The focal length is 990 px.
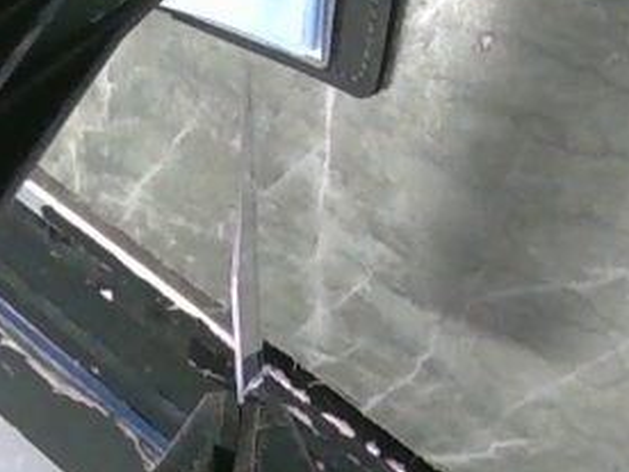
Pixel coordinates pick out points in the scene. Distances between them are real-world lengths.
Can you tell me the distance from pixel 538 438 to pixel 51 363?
7.07 inches

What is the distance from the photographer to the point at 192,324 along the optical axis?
0.287m

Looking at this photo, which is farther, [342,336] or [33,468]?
[33,468]

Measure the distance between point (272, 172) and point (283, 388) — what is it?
0.214 feet

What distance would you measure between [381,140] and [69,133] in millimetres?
109

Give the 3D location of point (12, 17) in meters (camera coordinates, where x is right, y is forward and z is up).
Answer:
(-0.042, 0.136, 0.030)

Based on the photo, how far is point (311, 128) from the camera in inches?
9.08

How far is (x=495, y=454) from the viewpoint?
0.237 m

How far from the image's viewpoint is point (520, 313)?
0.708 ft

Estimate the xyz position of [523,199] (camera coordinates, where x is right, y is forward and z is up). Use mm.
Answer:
(42, 204, 7)

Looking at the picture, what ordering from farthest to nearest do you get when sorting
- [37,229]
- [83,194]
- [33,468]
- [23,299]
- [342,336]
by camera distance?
[33,468] > [23,299] > [37,229] > [83,194] > [342,336]

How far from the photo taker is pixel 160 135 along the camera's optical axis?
0.863 feet

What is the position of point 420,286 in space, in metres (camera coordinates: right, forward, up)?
(0.024, 0.230, -0.012)

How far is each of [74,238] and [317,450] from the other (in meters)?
0.100

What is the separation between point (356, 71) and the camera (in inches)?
8.33

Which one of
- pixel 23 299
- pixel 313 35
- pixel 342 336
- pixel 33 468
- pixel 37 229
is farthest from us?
pixel 33 468

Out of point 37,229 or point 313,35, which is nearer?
point 313,35

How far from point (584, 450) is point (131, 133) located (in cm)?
14.2

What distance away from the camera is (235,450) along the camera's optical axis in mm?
116

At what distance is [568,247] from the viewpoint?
202mm

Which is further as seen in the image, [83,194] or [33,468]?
[33,468]

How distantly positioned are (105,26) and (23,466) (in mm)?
273

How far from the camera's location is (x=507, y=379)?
0.739 ft
